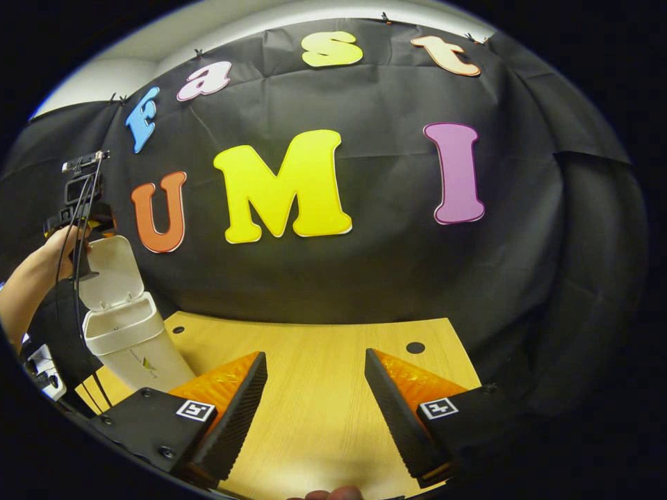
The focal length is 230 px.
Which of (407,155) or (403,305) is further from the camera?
(403,305)

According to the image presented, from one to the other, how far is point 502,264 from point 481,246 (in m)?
0.11

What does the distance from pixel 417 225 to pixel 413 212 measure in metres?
0.04

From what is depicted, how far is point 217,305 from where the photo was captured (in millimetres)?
695

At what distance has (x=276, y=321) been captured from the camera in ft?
2.29

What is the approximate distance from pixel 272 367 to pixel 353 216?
1.607ft

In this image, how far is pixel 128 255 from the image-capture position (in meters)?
0.39

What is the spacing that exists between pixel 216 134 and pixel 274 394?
31.65 inches

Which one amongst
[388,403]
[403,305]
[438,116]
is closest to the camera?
[388,403]

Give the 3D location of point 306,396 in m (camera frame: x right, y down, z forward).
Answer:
(-0.055, 0.379, 0.401)

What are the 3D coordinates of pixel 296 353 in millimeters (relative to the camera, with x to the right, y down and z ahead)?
(-101, 331, 562)

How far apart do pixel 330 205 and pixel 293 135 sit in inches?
8.93

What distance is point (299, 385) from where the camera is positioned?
1.442 feet

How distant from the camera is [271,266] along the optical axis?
594 mm

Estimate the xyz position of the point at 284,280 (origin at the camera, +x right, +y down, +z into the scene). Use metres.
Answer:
(-0.138, 0.099, 0.614)

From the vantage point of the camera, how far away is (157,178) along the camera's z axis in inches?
20.90

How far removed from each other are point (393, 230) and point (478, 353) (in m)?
0.66

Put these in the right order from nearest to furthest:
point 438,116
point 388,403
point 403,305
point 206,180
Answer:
point 388,403, point 438,116, point 206,180, point 403,305

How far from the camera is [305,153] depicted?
0.49m

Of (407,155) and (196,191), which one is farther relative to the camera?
(196,191)

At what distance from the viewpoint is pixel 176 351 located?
1.102 ft

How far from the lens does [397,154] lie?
1.534ft
